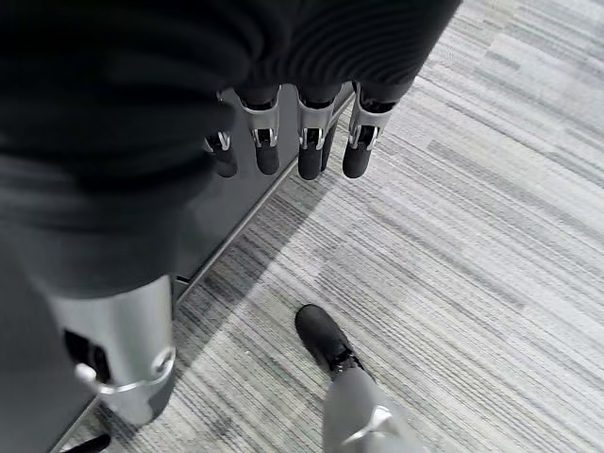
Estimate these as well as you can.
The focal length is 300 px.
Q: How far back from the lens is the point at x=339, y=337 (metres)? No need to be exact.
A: 0.54
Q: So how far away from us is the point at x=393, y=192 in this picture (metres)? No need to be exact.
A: 0.66
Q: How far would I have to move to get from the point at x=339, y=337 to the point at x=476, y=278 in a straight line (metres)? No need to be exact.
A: 0.30
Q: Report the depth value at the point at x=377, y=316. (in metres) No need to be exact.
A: 0.58
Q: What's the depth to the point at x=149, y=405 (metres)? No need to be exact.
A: 0.09
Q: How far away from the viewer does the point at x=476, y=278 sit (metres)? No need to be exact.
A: 0.59
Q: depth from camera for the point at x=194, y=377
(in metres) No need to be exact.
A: 0.56
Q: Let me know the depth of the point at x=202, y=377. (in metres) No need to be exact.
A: 0.56
